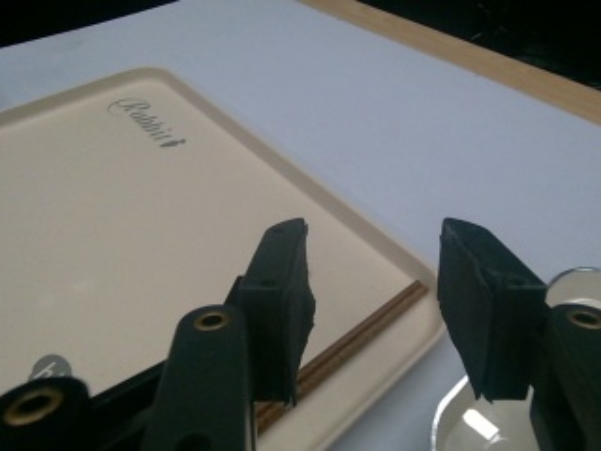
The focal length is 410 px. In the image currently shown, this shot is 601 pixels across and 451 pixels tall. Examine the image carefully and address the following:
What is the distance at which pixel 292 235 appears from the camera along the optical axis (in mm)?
93

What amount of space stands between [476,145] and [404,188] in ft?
0.261

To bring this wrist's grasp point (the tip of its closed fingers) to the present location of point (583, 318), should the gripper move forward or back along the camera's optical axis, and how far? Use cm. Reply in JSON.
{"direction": "back", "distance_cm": 4.7}

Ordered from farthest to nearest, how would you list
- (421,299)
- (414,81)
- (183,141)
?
(414,81) > (183,141) > (421,299)

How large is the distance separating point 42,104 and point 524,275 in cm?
42.4

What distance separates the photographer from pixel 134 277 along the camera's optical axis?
0.248m

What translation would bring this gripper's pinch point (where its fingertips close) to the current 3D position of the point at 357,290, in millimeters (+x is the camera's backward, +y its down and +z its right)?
(-118, 30, 14)

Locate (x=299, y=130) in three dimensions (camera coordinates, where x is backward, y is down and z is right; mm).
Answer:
(-343, -79, 0)

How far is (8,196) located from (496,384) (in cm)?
34.1

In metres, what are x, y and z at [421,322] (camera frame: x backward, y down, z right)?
(-0.212, 0.051, 0.065)

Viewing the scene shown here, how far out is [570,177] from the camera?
11.07 inches

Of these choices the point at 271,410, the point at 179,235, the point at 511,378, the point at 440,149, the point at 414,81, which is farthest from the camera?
the point at 414,81

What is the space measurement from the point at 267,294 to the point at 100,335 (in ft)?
0.615

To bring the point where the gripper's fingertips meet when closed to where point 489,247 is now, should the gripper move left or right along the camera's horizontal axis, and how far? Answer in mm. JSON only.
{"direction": "right", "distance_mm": 20}

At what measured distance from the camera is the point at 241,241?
26.1cm

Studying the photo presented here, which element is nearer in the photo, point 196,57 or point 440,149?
point 440,149

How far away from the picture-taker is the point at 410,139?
32.4 cm

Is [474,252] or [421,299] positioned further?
[421,299]

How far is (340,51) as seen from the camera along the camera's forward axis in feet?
1.428

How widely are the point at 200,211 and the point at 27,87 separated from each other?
0.910ft

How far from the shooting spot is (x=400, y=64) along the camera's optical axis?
40.8 cm

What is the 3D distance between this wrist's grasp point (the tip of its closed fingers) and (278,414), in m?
0.113

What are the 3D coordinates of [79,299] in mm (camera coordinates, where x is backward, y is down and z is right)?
(-241, 42, -123)

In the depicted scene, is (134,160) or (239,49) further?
(239,49)

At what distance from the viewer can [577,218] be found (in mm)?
255

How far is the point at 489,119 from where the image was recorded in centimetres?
33.6

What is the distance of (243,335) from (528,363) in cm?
5.1
